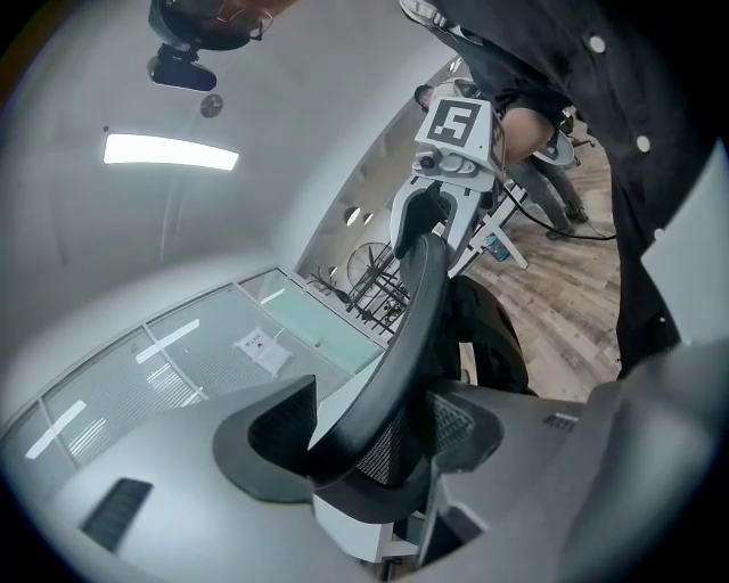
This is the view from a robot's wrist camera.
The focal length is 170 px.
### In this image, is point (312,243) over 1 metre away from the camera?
Yes.

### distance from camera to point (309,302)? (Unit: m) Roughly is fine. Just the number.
2.6

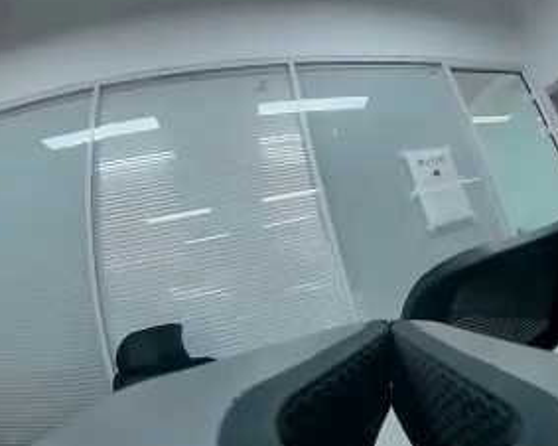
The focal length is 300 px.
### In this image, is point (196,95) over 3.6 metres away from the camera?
No.

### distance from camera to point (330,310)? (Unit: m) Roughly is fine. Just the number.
1.3

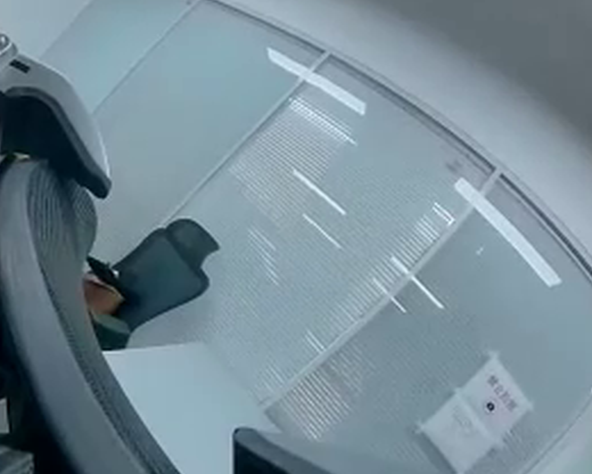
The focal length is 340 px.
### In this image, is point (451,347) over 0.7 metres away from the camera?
Yes.

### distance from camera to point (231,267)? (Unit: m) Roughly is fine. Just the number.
1.7

